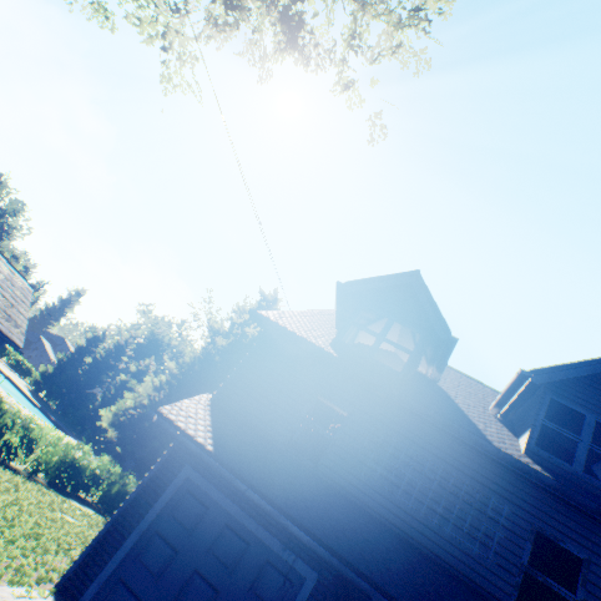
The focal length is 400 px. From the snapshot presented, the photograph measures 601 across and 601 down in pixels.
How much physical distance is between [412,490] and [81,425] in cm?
5151

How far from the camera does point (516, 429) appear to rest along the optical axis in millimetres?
10578

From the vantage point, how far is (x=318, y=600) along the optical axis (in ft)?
25.2

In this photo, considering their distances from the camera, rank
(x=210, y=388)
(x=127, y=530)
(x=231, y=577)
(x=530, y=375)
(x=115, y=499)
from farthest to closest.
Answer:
(x=210, y=388) > (x=115, y=499) > (x=530, y=375) > (x=127, y=530) > (x=231, y=577)

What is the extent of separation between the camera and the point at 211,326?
43.1 meters

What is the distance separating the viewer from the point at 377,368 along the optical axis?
34.3ft

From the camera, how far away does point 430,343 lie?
11435 millimetres

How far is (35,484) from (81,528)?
16.9 ft

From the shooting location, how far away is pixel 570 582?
11.1 metres

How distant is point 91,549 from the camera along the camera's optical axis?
8363 mm

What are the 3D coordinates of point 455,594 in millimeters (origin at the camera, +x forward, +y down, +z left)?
(7282, 5038, -2678)

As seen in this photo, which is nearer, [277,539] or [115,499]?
[277,539]

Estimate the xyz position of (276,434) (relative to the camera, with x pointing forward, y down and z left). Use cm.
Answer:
(944, 306, 56)

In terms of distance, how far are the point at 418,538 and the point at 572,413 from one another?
20.2 ft

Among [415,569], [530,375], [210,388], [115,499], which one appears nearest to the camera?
[415,569]

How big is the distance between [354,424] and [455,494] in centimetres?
242

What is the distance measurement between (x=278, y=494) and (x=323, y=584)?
184cm

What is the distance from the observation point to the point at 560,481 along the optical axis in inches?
328

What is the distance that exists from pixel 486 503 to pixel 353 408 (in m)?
3.21

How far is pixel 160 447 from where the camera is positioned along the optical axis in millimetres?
36835

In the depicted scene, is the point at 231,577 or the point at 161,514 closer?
the point at 231,577

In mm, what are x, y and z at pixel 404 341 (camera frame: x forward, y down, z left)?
(13133, 1290, -3391)
